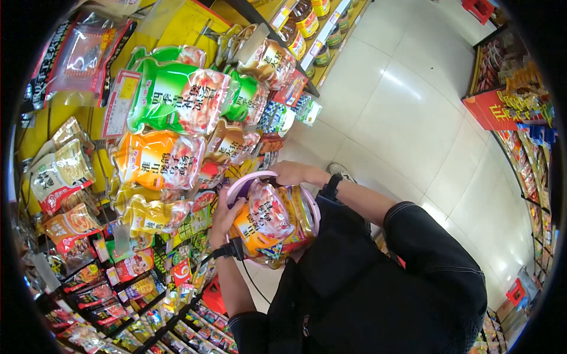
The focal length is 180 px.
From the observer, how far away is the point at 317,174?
16.66 inches

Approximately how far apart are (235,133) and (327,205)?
1.033ft

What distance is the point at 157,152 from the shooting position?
0.298 meters

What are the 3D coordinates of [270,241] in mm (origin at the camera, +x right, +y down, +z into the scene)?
(-39, 154, 469)

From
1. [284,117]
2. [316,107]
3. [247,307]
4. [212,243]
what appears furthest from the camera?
[316,107]

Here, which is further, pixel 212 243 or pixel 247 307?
pixel 212 243

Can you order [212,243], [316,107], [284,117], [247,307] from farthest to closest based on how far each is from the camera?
[316,107] → [284,117] → [212,243] → [247,307]

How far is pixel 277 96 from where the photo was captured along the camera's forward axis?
660 millimetres

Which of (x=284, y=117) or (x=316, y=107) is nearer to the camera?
(x=284, y=117)

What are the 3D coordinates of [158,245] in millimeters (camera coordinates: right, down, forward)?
(-694, 338, 781)

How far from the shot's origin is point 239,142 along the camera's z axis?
0.497 m

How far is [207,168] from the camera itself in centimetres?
53.2

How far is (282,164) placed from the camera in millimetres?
487

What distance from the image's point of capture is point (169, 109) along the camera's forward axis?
263 mm

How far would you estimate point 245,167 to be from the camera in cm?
78.5

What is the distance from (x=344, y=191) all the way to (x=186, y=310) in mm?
2142

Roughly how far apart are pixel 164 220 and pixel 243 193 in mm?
274

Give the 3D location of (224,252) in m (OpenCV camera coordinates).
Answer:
(-0.159, 0.178, 0.434)

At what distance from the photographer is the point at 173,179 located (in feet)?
1.165

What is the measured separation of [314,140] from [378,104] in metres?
0.558

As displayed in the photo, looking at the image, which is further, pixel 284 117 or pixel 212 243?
pixel 284 117

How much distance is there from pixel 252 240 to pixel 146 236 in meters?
0.459

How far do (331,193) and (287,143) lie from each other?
96.3cm
